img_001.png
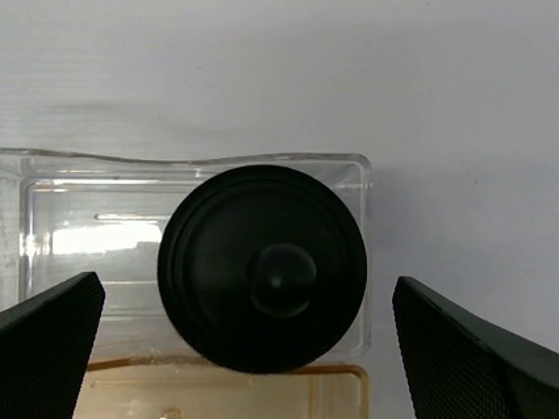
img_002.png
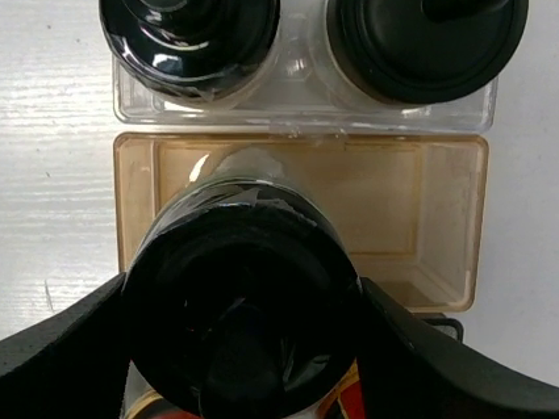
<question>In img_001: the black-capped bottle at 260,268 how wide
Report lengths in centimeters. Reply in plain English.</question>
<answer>To fit around the black-capped bottle at 260,268, the fingers should spread 6 cm.</answer>
